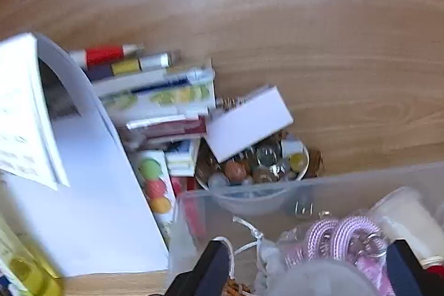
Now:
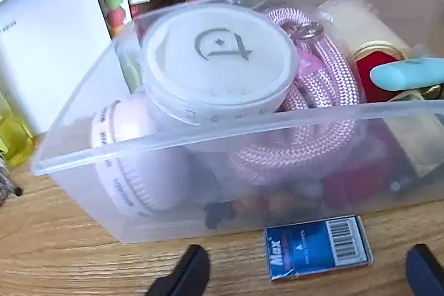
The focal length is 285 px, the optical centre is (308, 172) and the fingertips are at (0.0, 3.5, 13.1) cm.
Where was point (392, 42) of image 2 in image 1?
out of view
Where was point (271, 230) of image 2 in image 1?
out of view
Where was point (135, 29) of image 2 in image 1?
[183, 213]
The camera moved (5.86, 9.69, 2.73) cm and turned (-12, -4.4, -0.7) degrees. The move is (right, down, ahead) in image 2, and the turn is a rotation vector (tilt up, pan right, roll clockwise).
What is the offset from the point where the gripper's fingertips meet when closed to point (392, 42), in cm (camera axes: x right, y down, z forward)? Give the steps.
Match in image 1: out of view, so can't triangulate
Estimated depth ≈ 15.5 cm
Right of the camera ≈ 5.1 cm
Down from the camera ≈ -7.9 cm
Offset = (right, down, depth) - fingertips = (5.1, -7.9, 15.5) - (0.0, 3.5, 13.1) = (5.1, -11.4, 2.4) cm
Between the fingers? no
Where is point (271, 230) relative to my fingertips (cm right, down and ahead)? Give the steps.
Match in image 1: out of view, so can't triangulate
Estimated depth ≈ 13.7 cm
Right of the camera = (x - centre x) · depth / focal length = (271 - 308) · 13.7 / 285 = -1.8 cm
Down from the camera = (y - centre y) · depth / focal length = (230 - 172) · 13.7 / 285 = 2.8 cm
Offset = (right, down, depth) - fingertips = (-1.8, 2.8, 13.7) - (0.0, 3.5, 13.1) = (-1.8, -0.7, 0.6) cm
Between the fingers? maybe
